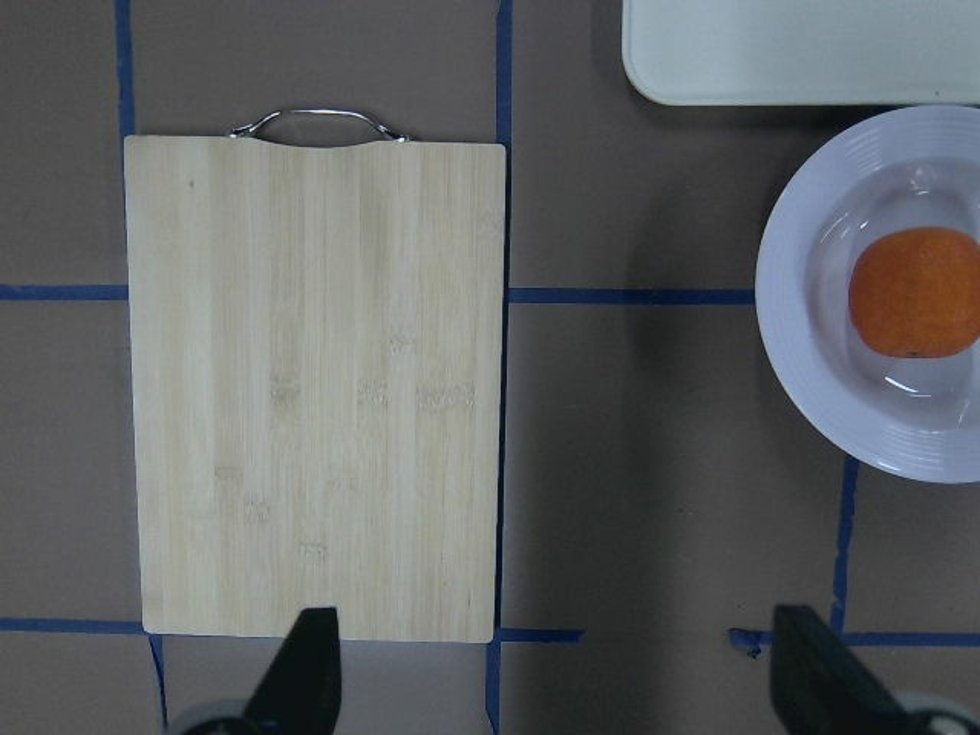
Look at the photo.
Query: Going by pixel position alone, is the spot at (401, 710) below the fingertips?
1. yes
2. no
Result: 1. yes
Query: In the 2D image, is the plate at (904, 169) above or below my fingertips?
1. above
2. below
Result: 1. above
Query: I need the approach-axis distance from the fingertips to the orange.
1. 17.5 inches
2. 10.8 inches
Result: 2. 10.8 inches
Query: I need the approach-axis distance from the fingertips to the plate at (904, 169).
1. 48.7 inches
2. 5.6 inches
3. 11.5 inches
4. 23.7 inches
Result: 3. 11.5 inches
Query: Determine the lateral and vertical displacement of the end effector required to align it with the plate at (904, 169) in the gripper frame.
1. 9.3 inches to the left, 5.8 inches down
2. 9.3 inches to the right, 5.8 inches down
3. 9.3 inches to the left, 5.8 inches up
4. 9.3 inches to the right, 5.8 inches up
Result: 4. 9.3 inches to the right, 5.8 inches up
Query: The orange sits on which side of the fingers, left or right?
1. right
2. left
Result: 1. right
